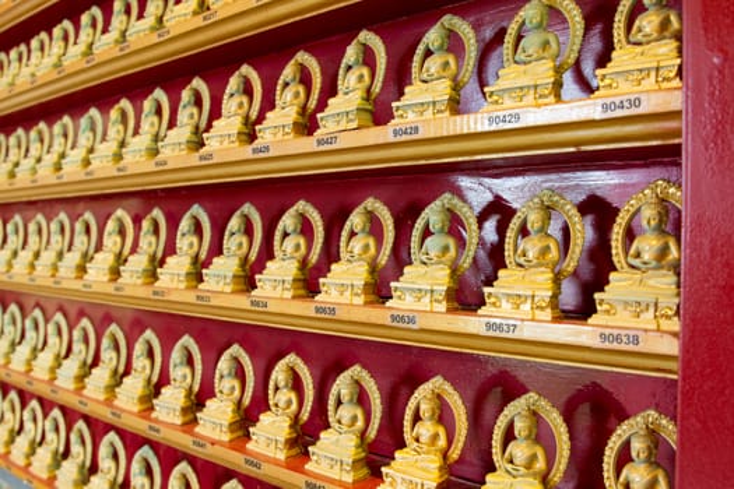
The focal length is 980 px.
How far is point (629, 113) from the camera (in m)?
0.981
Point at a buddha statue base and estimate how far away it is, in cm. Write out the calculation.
Location: (638, 309)
Opposite edges: (597, 306), (677, 312)
Apparent size = sqrt((677 - 597)^2 + (312 - 306)^2) = 80 px
Physical size: about 8.1 cm
Depth = focal length * physical size / apparent size = 980 * 8.1 / 80 = 99.2 cm
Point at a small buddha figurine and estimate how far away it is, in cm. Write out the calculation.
Location: (438, 73)
Opposite edges: (413, 119), (463, 20)
Apparent size = sqrt((463 - 413)^2 + (119 - 20)^2) = 111 px
Physical size: about 13.4 cm
Depth = focal length * physical size / apparent size = 980 * 13.4 / 111 = 118.3 cm
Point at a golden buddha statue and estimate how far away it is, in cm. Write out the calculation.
Location: (643, 266)
Opposite edges: (634, 326), (657, 180)
Apparent size = sqrt((657 - 634)^2 + (326 - 180)^2) = 148 px
Physical size: about 15.1 cm
Depth = focal length * physical size / apparent size = 980 * 15.1 / 148 = 100.0 cm
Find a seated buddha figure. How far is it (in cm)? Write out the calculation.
Location: (533, 254)
Opposite edges: (523, 287), (547, 208)
Apparent size = sqrt((547 - 523)^2 + (287 - 208)^2) = 83 px
Physical size: about 9.0 cm
Depth = focal length * physical size / apparent size = 980 * 9.0 / 83 = 106.3 cm
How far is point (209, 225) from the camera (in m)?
1.558
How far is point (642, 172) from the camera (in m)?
1.100
